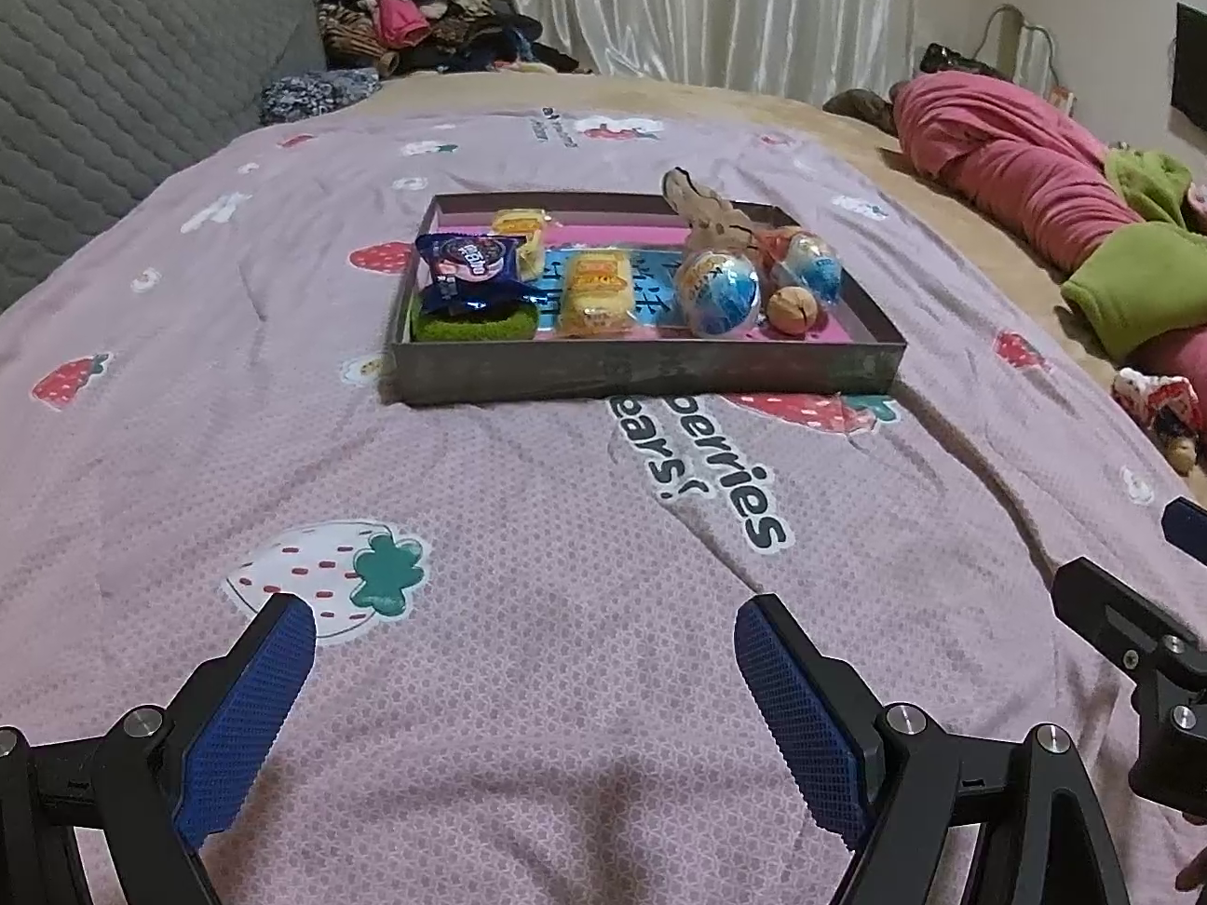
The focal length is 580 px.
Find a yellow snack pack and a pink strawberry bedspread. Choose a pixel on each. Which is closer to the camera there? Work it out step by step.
Yellow snack pack: at (598, 276), depth ≈ 33.6 cm
Pink strawberry bedspread: at (526, 789), depth ≈ 14.4 cm
Depths: 14.4 < 33.6
Answer: pink strawberry bedspread
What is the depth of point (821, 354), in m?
0.295
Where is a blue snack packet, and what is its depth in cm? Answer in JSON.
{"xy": [474, 272], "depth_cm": 31.9}
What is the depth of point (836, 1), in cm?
191.2
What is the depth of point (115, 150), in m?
0.585
